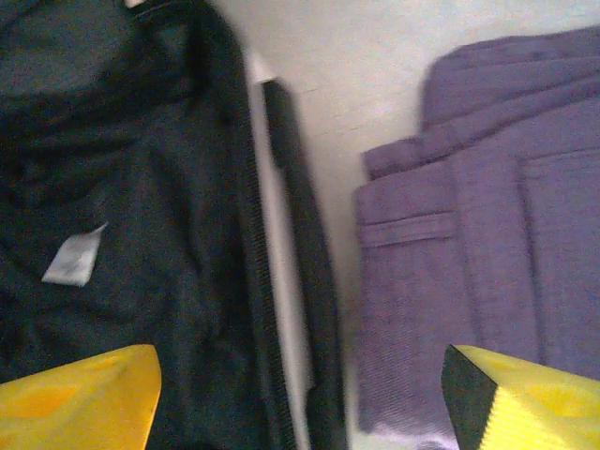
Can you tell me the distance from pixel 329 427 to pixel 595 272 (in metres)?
0.15

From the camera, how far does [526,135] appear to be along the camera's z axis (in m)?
0.18

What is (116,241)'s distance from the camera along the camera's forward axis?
24.7 cm

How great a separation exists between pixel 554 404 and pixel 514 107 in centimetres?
16.6

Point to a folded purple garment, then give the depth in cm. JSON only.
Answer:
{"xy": [487, 253], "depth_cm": 18.8}

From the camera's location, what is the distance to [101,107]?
276 mm

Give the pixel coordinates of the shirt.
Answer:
(112,187)

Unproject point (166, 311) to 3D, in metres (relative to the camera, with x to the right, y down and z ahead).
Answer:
(-0.083, 0.055, 0.235)

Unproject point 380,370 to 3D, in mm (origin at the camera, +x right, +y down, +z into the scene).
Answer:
(43, 74, 188)

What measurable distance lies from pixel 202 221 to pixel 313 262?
0.08 meters

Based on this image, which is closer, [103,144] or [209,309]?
[209,309]

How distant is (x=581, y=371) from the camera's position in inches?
6.86

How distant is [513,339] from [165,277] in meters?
0.20

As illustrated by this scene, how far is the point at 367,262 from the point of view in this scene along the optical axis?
0.705ft

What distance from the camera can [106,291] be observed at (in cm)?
26.0

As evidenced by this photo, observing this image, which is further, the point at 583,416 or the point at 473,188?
the point at 473,188

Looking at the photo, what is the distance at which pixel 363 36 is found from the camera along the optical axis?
25.6cm

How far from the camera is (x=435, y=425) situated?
0.17 metres

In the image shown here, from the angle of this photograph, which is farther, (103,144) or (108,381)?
(103,144)
